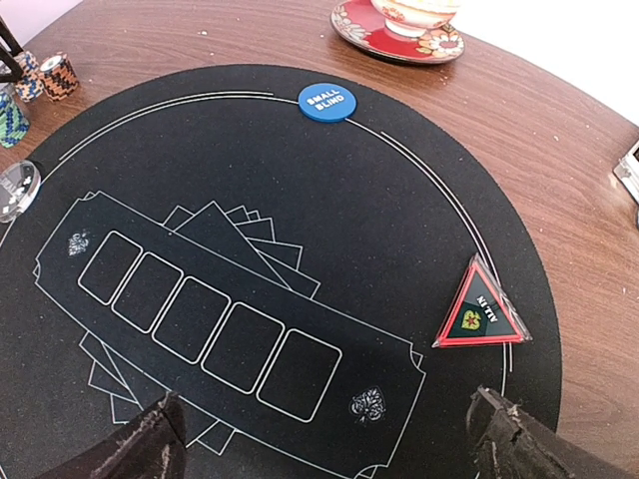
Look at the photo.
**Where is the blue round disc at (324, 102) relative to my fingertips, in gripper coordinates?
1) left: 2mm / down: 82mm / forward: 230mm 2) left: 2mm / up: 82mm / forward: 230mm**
2

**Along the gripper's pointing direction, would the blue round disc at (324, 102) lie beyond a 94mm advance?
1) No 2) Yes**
2

